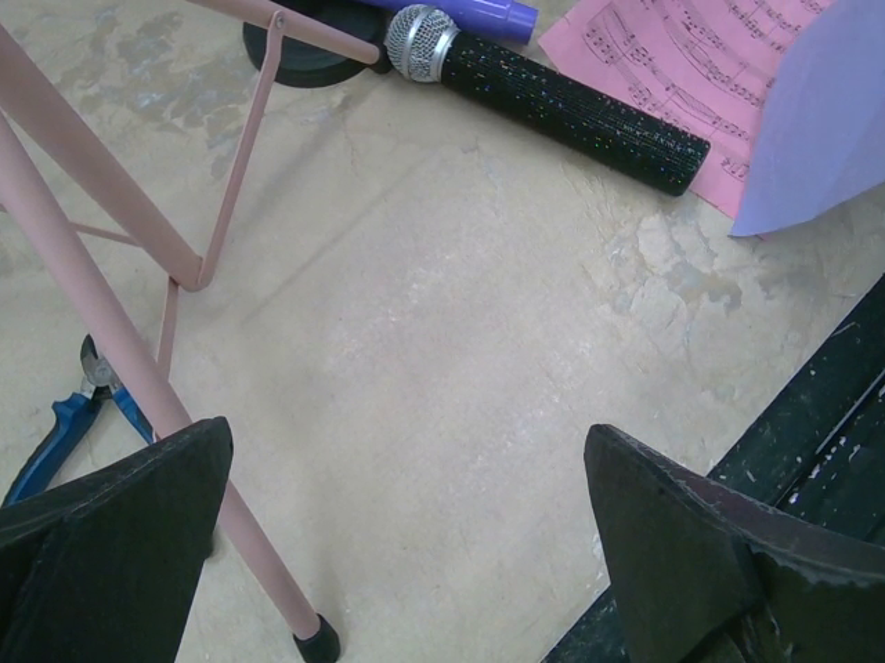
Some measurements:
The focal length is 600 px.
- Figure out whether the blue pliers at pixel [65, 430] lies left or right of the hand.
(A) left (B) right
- A
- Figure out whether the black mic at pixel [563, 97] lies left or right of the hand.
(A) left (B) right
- B
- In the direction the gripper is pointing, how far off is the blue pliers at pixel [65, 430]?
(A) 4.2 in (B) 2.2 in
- A
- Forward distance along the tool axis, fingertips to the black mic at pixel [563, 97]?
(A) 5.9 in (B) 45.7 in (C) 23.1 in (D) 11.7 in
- D
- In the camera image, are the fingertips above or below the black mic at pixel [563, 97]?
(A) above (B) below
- B
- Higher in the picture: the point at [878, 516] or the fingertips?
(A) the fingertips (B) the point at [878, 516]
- A
